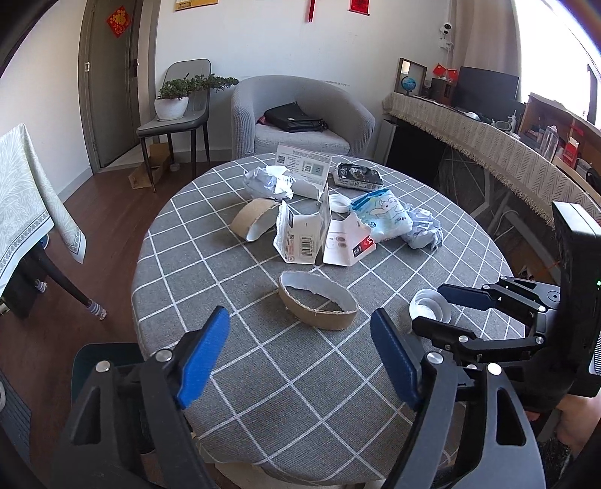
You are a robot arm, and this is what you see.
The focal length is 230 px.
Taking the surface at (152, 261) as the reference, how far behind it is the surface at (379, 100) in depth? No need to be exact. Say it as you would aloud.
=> one hundred twenty centimetres
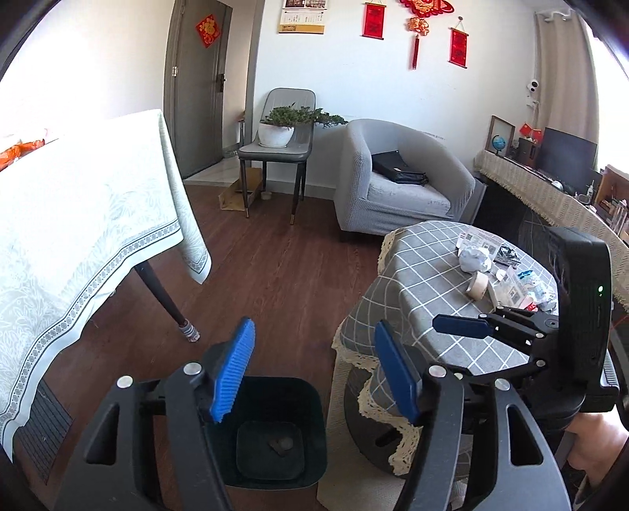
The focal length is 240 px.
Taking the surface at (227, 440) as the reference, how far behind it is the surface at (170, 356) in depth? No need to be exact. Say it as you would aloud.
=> twenty-three centimetres
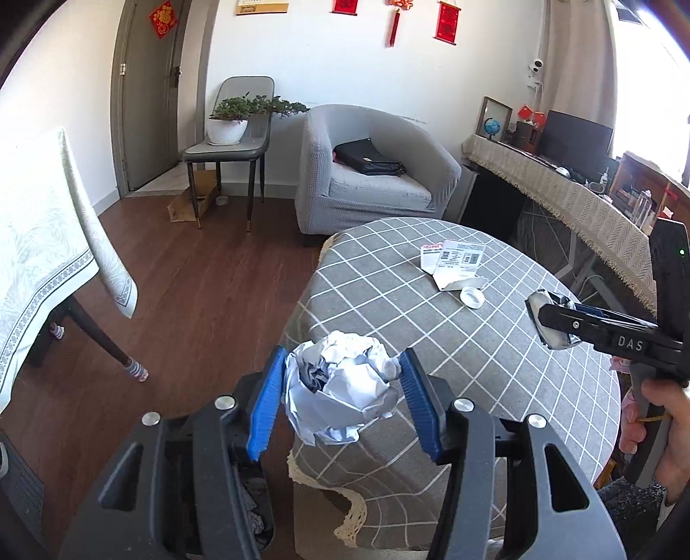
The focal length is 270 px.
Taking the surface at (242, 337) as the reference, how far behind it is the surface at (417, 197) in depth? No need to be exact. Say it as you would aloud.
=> thirty centimetres
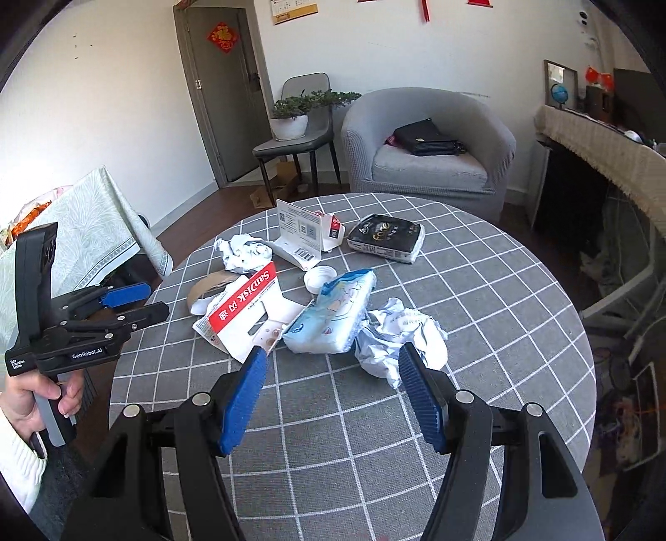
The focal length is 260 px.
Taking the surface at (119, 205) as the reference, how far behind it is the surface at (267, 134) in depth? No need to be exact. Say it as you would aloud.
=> two hundred centimetres
